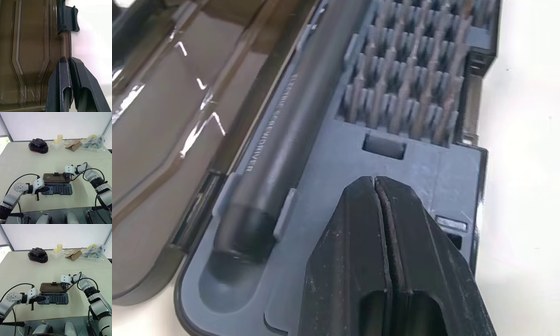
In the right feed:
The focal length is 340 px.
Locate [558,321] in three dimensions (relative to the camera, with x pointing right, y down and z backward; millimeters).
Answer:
(72, 50, -107)

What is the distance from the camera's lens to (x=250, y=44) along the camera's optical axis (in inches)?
5.82

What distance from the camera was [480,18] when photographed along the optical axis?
0.14m

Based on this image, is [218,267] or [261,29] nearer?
[218,267]

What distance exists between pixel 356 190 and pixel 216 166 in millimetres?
56

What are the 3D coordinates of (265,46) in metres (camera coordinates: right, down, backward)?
(-0.031, -0.054, -0.148)

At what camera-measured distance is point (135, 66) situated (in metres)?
0.14

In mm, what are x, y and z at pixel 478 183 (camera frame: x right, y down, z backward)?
(46, 5, -109)

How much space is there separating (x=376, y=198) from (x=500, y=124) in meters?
0.10

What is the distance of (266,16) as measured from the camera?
0.16m

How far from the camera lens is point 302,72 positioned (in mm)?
115

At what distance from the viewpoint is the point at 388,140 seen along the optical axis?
118mm

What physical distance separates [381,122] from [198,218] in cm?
6.9

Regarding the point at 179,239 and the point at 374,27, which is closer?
the point at 179,239

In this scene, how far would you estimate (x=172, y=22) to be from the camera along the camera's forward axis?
0.15m

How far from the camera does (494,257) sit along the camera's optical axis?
0.12 meters

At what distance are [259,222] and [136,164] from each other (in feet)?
0.19

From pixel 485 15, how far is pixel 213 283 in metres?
0.15

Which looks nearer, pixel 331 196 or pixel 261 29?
pixel 331 196

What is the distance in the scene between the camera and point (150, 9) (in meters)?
0.15

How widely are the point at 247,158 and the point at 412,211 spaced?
0.05 m
